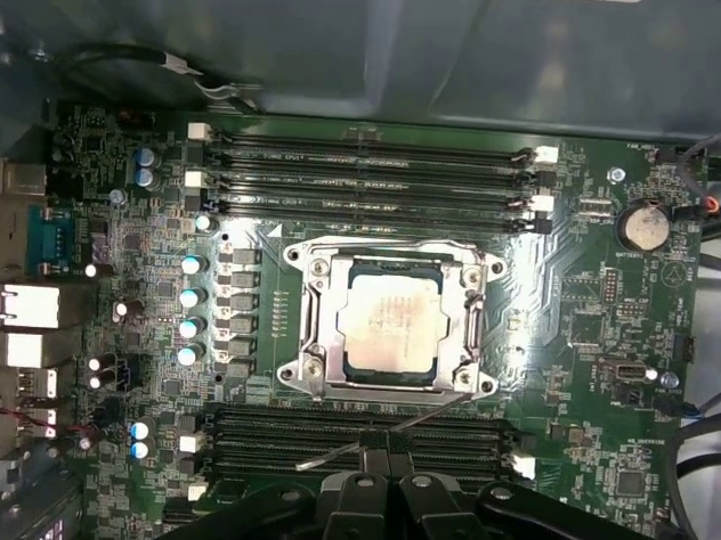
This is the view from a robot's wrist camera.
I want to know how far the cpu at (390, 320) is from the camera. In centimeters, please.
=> 20.5 cm
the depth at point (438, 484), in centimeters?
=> 11.3 cm
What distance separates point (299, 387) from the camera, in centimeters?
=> 21.2 cm
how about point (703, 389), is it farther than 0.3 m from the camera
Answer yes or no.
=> no
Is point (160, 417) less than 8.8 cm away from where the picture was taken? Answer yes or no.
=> no
